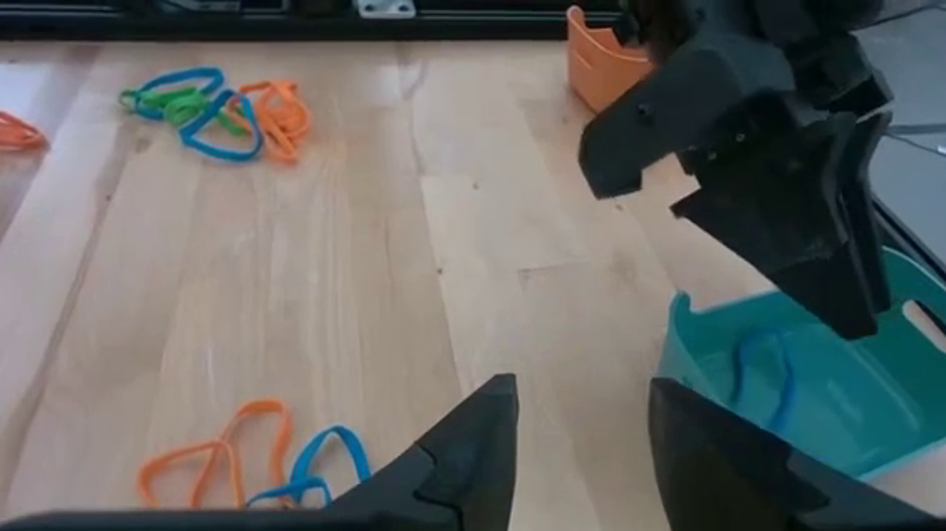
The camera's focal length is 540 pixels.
(1) Sideways, where's the orange basket near (608, 66) compared to the fingertips?
Solution: Right 0.044 metres.
(2) How far is the orange basket near (608, 66) in front of your fingers, counting only the gripper's forward direction?
Solution: 0.356 metres.
(3) Is the corner teal basket near (894, 396) to the gripper's left or to its right?
Solution: Right.
(4) Along the approach axis only, how far from the fingertips to the corner teal basket near (894, 396)?
Solution: 0.161 metres.
(5) In the gripper's own coordinates, how far up or down is the orange basket near (608, 66) from its approach axis?
Solution: Up 0.081 metres.
